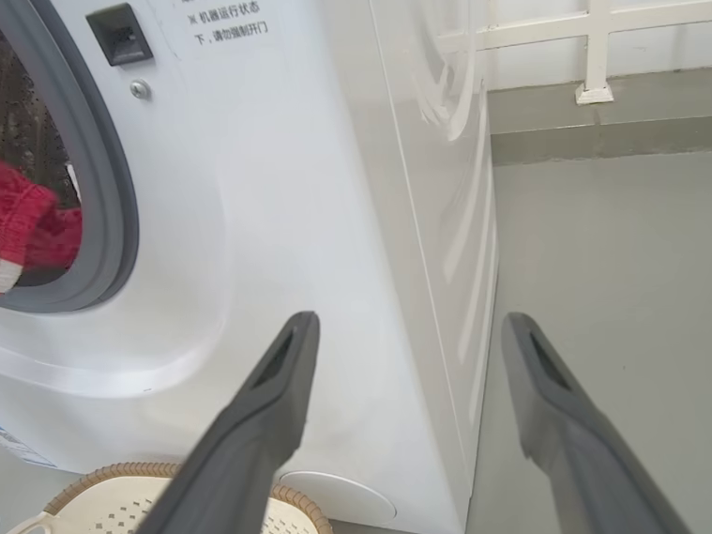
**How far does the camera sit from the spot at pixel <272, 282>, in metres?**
From the viewpoint of this photo, the spot at pixel <272, 282> is 0.246 metres away.

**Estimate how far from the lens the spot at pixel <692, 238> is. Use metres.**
The spot at pixel <692, 238> appears at a camera distance of 0.666 metres.

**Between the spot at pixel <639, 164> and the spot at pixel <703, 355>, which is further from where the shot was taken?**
Of the spot at pixel <703, 355> and the spot at pixel <639, 164>, the more remote from the camera is the spot at pixel <639, 164>.

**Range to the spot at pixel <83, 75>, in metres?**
The spot at pixel <83, 75> lies at roughly 0.217 metres from the camera.

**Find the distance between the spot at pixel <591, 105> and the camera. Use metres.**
The range from the camera to the spot at pixel <591, 105> is 0.905 metres.

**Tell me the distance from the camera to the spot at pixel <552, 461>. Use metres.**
Looking through the camera, the spot at pixel <552, 461> is about 0.075 metres away.

